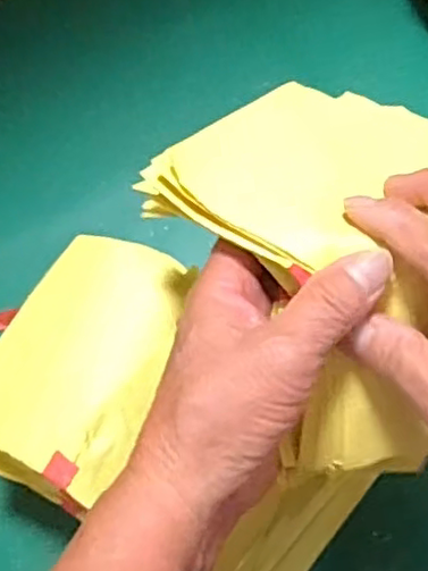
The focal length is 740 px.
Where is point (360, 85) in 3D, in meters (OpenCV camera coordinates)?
(0.134, -0.182, 0.661)

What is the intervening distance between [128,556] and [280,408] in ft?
0.237

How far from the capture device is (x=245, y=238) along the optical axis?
0.965ft

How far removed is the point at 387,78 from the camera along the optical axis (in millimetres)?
655

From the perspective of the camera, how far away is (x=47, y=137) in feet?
2.138

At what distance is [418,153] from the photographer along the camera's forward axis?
1.242 feet

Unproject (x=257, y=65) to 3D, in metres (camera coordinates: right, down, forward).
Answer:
(0.041, -0.202, 0.677)

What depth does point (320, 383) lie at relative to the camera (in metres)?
0.304

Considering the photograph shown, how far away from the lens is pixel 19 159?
0.644 meters

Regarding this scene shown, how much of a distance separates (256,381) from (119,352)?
143 mm

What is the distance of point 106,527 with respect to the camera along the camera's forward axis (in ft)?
0.867

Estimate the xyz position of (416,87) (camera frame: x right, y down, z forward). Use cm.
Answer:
(18.2, -17.8, 64.8)

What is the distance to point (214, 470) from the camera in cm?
26.4

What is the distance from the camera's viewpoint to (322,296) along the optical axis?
0.892 feet
